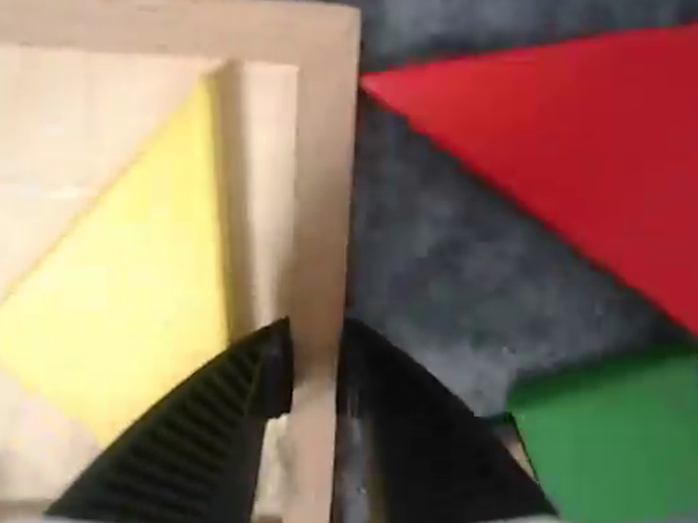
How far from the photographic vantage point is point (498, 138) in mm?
104

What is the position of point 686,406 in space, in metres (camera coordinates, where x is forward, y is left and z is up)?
(0.119, -0.064, -0.027)

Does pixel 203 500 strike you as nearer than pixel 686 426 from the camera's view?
Yes

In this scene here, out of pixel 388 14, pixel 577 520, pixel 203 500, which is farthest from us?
pixel 577 520

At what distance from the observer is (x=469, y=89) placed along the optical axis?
0.10 metres

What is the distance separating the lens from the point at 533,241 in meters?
0.12

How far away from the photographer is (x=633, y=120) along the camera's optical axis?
10.3 centimetres

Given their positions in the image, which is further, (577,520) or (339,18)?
(577,520)

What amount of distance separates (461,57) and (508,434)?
3.06 inches

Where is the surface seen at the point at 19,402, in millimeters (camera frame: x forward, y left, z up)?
(133, 71, -30)

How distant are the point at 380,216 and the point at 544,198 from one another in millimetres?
30

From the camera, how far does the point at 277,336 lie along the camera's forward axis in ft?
0.37

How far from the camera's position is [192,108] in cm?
10.5

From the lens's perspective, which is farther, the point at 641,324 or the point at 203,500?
the point at 641,324

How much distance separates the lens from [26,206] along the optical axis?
117mm

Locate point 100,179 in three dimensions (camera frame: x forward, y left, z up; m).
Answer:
(0.114, 0.047, 0.015)

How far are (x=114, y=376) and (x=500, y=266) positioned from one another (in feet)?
0.27

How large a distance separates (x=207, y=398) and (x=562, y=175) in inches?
2.78

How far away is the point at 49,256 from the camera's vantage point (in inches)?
4.63

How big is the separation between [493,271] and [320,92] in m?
0.05

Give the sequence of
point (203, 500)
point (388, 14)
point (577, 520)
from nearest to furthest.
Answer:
point (203, 500) → point (388, 14) → point (577, 520)

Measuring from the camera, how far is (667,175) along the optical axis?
0.349ft

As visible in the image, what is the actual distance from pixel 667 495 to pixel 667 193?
63 millimetres
